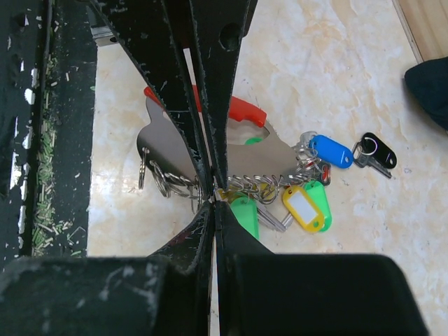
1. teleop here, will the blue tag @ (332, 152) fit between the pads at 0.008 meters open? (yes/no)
no
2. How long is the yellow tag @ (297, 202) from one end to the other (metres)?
It's 0.049 meters long.
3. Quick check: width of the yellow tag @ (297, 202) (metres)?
I'd estimate 0.022 meters.
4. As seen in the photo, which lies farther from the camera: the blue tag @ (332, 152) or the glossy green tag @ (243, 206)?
The blue tag is further away.
